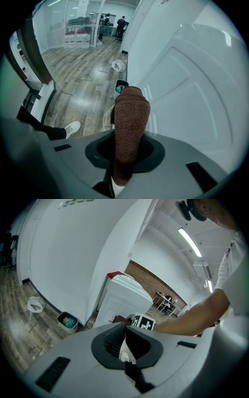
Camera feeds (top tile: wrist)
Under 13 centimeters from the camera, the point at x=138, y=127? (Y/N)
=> Y
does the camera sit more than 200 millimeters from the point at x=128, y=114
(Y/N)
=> N
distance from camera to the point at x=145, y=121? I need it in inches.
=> 3.1 inches
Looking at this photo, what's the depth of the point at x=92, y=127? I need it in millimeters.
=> 583 millimeters
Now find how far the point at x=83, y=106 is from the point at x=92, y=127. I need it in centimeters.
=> 27.3 centimeters
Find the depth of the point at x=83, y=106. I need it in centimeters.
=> 64.2 centimeters
